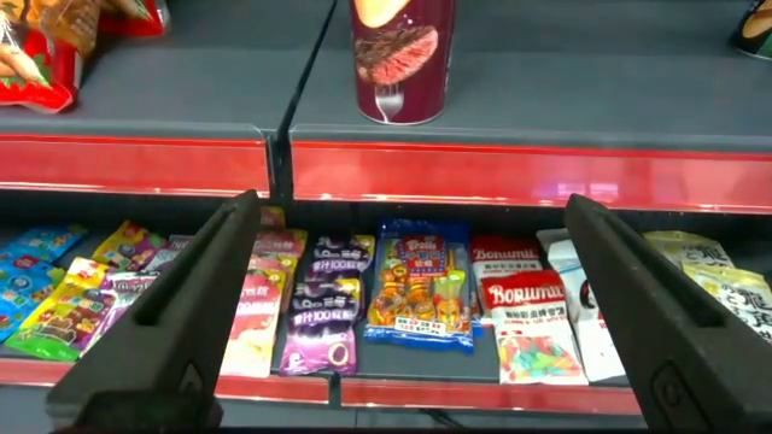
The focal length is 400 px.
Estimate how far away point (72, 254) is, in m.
0.73
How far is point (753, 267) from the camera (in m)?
0.70
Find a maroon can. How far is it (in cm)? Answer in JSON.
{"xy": [403, 28], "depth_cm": 23.1}
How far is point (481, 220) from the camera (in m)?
0.74
